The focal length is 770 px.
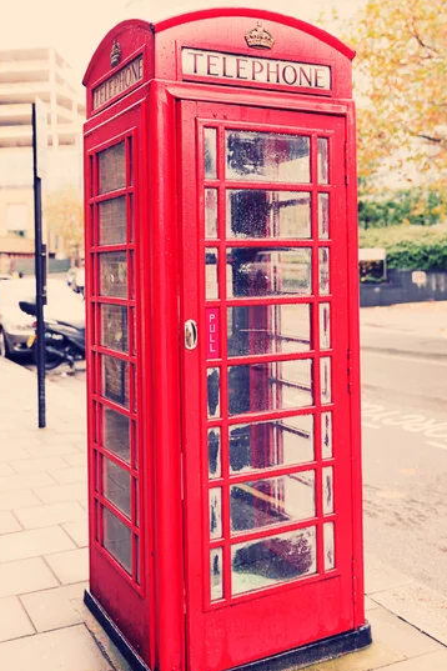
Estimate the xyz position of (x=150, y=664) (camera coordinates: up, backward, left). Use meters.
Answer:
(-1.29, -3.03, 0.29)

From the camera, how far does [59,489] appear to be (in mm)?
5825

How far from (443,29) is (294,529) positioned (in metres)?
14.8

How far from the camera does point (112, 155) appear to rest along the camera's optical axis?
3.27 metres

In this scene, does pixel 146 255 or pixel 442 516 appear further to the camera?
pixel 442 516

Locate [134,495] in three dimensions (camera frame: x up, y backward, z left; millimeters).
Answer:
(-656, -3168, 366)

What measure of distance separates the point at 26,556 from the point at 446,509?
2.95 metres

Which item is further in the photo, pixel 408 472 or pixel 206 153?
pixel 408 472

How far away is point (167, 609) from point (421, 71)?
48.2 ft

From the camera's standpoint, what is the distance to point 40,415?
313 inches

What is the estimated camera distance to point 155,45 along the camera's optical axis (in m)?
2.83

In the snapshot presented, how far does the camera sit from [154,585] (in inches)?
118

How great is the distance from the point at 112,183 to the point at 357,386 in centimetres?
136

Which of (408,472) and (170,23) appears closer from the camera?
(170,23)

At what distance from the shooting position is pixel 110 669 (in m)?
3.18

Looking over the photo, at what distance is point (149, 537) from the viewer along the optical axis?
300 cm

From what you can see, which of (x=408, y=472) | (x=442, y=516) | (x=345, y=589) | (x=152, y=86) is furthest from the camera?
(x=408, y=472)

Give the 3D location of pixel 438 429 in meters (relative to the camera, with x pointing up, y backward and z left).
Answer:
(-0.97, -7.99, -2.22)

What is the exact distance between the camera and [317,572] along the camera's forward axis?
3260mm

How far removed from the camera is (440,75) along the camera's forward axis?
1552 centimetres

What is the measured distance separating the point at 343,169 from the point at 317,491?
52.9 inches

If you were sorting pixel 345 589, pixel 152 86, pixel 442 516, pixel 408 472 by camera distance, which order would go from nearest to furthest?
pixel 152 86 < pixel 345 589 < pixel 442 516 < pixel 408 472

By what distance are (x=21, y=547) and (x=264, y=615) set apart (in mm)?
2014
